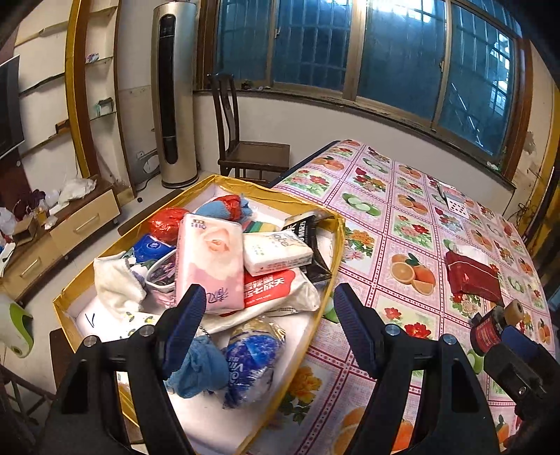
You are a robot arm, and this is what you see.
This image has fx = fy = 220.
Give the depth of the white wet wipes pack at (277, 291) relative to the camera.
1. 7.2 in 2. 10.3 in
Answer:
1
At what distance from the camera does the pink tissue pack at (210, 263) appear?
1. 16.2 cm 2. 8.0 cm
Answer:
1
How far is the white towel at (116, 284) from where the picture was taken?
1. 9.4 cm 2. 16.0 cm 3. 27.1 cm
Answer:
2
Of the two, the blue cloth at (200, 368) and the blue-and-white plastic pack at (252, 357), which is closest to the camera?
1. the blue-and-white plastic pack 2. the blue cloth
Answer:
2
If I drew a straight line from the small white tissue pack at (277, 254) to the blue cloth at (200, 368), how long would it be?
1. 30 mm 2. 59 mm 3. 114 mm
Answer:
3
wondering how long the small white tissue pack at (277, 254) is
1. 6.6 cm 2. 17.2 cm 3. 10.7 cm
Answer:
1
